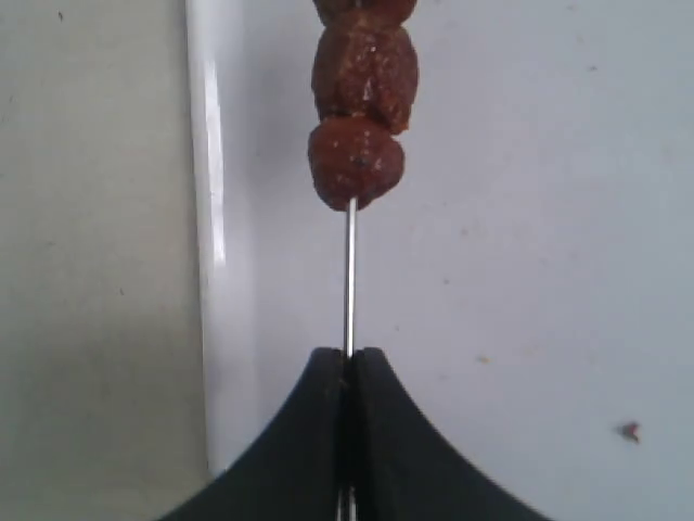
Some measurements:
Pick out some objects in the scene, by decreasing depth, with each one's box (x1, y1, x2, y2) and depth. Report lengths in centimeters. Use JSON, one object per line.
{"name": "white tray", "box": [188, 0, 694, 521], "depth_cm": 15.3}
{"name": "small brown crumb", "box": [618, 421, 641, 444], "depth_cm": 14.3}

